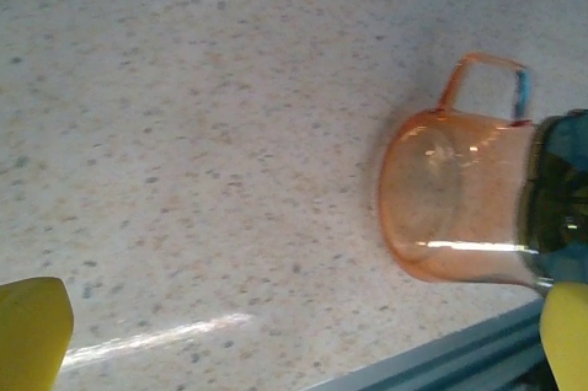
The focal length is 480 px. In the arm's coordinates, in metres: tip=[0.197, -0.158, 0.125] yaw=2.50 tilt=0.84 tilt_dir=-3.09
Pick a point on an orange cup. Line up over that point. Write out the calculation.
Orange cup: pixel (452, 205)
Spot straight below the gripper: (107, 225)
Gap right in the image ≈ 0.162 m
Gap up in the image ≈ -0.001 m
Image right, in the arm's axes = (cos(yaw), sin(yaw)) = (cos(2.50), sin(2.50)) = (-0.801, 0.598)
Image up, in the arm's axes = (-sin(yaw), cos(yaw)) = (-0.598, -0.801)
Move = gap right × image right + gap up × image up = 0.162 × (-0.801, 0.598) + (-0.001) × (-0.598, -0.801) = (-0.129, 0.098) m
New position = tip + move = (0.197, -0.158) + (-0.129, 0.098) = (0.068, -0.060) m
Length of the move = √((-0.129)² + 0.098²) = 0.162 m
Lined up to begin with (within 0.02 m)? 0.162 ≥ 0.02, so no
